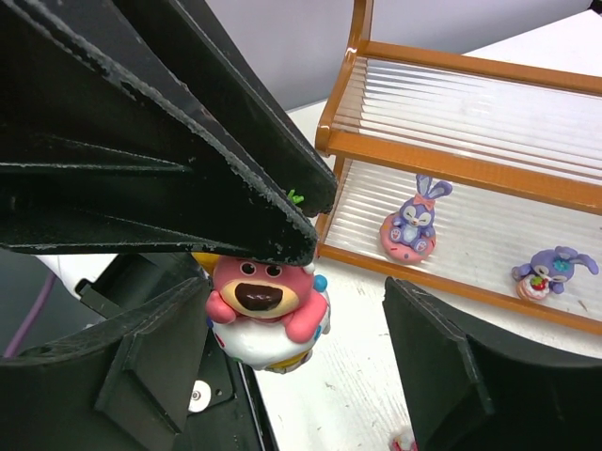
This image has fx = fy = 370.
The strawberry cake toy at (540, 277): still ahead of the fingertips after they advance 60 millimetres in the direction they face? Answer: Yes
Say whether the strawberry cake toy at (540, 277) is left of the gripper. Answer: No
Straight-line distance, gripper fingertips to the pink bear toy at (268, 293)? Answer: Roughly 4.8 centimetres
